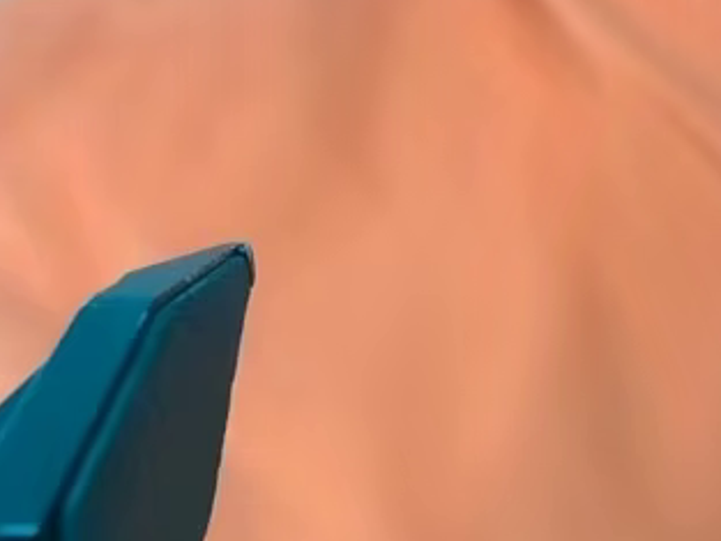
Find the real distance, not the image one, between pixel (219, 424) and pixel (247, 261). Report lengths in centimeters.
It's about 2 cm.
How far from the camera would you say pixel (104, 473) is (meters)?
Pixel (104, 473) sits about 0.07 m away.
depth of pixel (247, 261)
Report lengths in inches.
Roughly 4 in.
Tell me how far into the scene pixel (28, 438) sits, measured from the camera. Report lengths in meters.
0.07 m from the camera.
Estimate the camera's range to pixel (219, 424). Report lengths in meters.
0.10 m, roughly.
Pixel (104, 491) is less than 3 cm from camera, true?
No.
